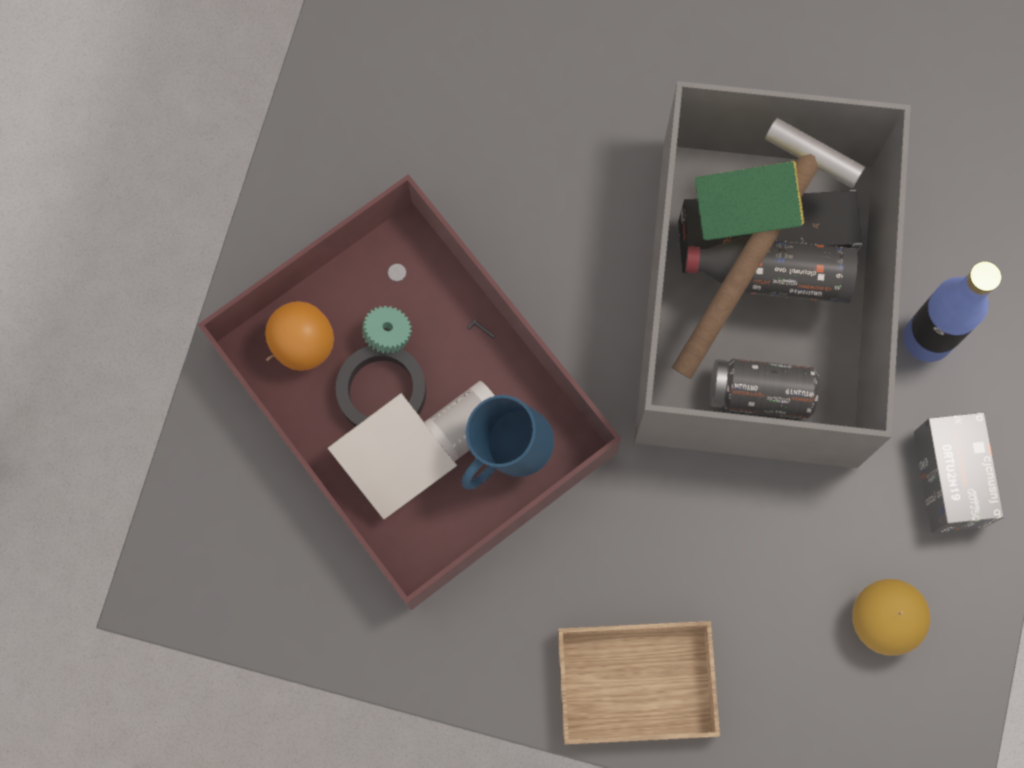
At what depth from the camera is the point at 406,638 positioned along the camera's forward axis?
1.717m

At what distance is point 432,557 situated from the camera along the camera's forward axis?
5.695 feet

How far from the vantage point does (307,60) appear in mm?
1893

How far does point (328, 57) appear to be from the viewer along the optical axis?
189.4 centimetres

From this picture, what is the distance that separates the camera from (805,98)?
169.1 cm

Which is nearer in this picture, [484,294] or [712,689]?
[712,689]

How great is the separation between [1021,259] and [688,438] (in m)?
0.475

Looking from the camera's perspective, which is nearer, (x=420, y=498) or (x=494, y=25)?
(x=420, y=498)

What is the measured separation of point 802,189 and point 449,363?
454 millimetres

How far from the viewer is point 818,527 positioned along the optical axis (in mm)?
1743

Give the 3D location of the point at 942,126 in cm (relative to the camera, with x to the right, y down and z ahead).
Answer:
(52.8, -31.6, 186.3)

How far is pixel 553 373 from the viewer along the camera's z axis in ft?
5.793

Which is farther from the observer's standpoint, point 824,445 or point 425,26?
point 425,26

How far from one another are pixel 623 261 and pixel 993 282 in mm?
446

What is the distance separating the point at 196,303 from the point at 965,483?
155.7 centimetres

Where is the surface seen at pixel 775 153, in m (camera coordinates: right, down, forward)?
(0.320, -0.280, 1.842)

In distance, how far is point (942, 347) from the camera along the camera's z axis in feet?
5.672
